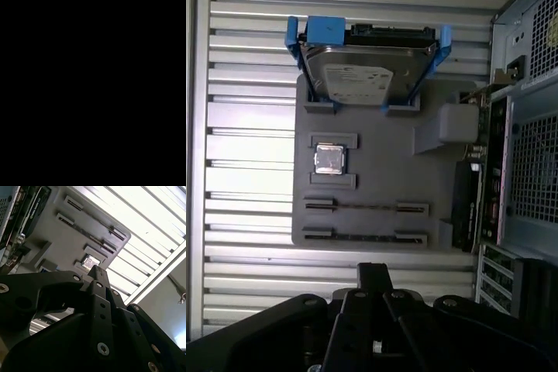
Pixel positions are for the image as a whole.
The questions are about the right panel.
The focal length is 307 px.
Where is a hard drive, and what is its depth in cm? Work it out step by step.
Location: (366, 73)
Edges: (295, 57), (435, 68)
Span in the image = √((435 − 295)² + (68 − 57)²) = 140 px
Physical span ≈ 11.0 cm
Depth = focal length × physical span ÷ span in the image = 307 × 11.0 ÷ 140 = 24.1 cm
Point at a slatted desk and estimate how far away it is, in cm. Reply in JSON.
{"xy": [243, 116], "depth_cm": 37.0}
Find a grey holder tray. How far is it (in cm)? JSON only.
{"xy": [381, 155], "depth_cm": 36.5}
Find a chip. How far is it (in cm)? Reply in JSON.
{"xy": [328, 159], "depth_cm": 35.4}
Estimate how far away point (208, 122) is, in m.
0.370
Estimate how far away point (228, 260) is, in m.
0.377
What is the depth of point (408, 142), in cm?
36.5
